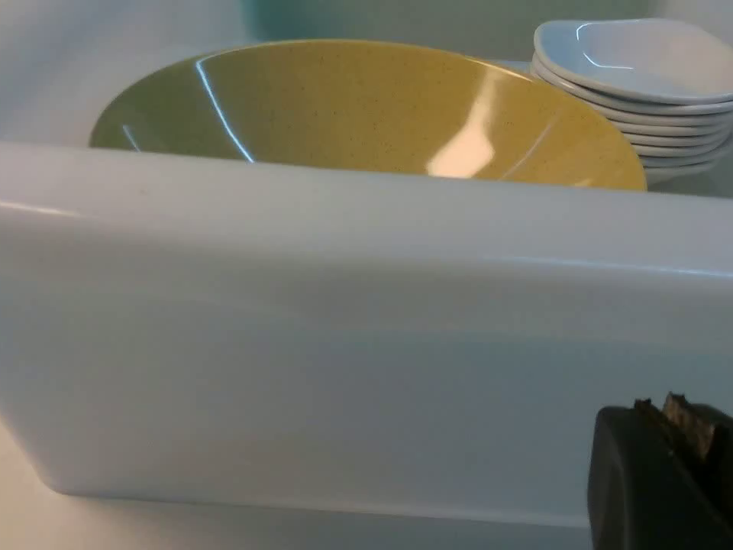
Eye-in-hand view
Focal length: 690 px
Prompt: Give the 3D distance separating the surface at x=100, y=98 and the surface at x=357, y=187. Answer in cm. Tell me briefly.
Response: Approximately 20.6 centimetres.

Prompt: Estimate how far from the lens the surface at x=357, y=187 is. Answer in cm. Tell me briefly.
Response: Somewhere near 13.9 centimetres.

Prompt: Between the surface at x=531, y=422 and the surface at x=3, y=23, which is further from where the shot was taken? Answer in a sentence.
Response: The surface at x=3, y=23 is further.

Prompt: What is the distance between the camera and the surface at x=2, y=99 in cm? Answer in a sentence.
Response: I'd estimate 23.0 centimetres.

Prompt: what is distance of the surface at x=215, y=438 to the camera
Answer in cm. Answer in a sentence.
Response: It's 21.0 centimetres away.

